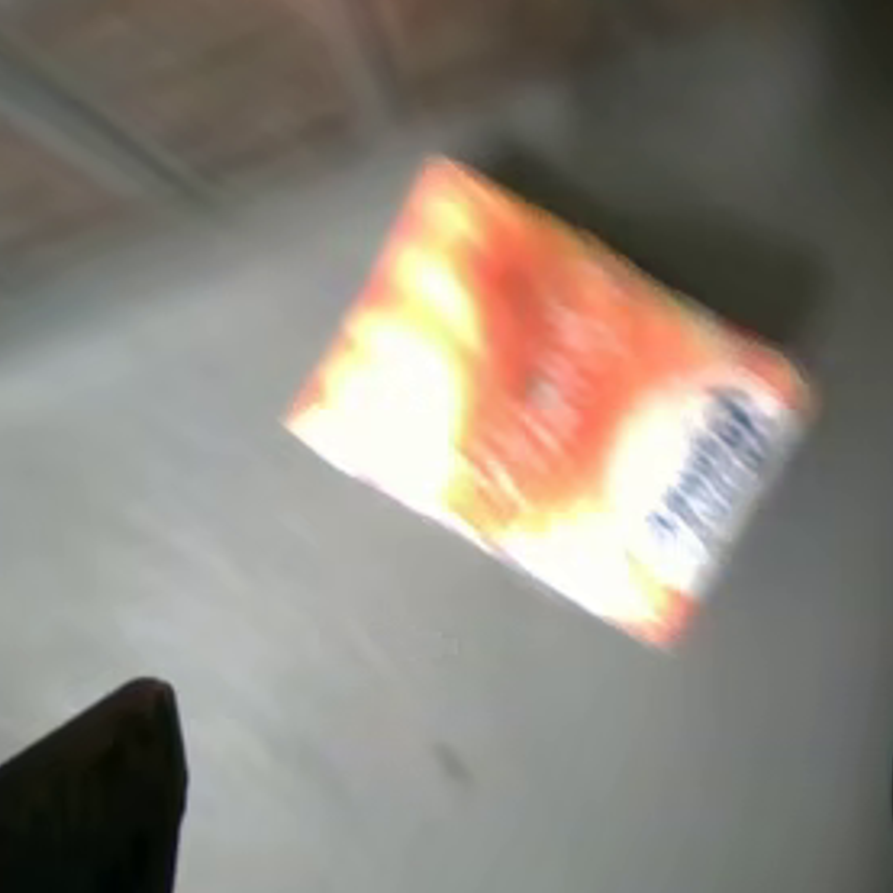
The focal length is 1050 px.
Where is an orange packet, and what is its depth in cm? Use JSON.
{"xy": [536, 398], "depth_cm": 18.0}
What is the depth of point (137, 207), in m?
0.19
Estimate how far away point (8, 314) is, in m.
0.19
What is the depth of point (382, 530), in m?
0.20
